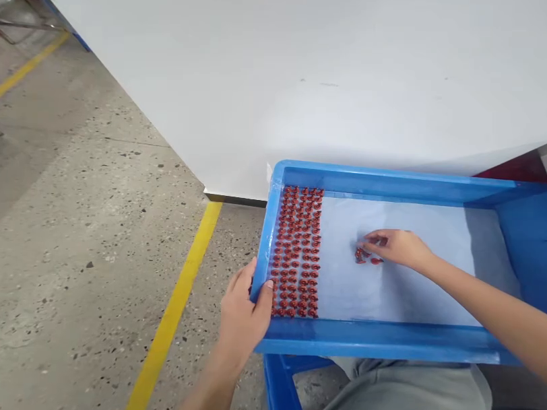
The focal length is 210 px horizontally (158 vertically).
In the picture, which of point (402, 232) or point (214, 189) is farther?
point (214, 189)

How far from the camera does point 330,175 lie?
1.567 feet

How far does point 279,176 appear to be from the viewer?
1.345 feet

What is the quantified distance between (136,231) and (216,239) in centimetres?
39.5

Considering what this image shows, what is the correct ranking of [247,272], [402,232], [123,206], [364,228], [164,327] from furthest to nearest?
[123,206]
[164,327]
[364,228]
[402,232]
[247,272]

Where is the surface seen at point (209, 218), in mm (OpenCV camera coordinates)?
(-302, 87, 1039)

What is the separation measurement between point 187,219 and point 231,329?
2.813ft

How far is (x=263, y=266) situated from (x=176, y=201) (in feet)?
2.937

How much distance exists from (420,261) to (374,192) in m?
0.243

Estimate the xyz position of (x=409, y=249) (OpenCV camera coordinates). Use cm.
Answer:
(23.9, 10.3, 35.1)

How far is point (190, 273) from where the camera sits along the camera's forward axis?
956 millimetres

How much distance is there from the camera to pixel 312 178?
1.602ft

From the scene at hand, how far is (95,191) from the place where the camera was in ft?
3.843

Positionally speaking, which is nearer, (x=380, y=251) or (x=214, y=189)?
(x=380, y=251)

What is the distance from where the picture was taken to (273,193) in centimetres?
39.6

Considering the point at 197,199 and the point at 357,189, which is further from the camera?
the point at 197,199

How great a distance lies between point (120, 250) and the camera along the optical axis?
3.411ft

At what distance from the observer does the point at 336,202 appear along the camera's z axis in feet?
1.663

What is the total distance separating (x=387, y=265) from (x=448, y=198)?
0.986ft

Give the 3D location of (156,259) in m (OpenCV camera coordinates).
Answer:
(-0.527, 0.328, 0.997)

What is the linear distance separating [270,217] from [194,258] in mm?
747

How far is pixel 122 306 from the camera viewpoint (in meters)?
0.956

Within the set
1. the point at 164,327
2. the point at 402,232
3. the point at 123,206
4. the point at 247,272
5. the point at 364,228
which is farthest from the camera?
the point at 123,206
